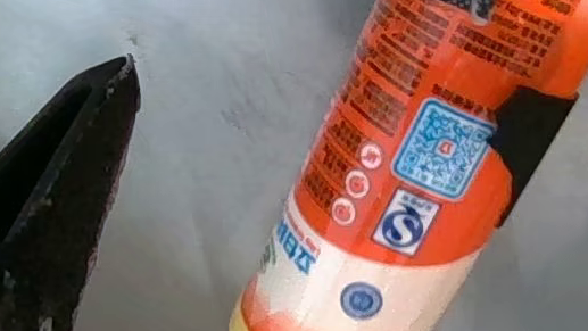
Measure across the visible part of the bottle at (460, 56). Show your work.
Physical size ≈ 5.0 cm
Edge pixels: (374, 8), (565, 115)
Apparent size = √((565 − 374)² + (115 − 8)²) = 219 px
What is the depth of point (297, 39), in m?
0.218
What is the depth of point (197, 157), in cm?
23.3
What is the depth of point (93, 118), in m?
0.106
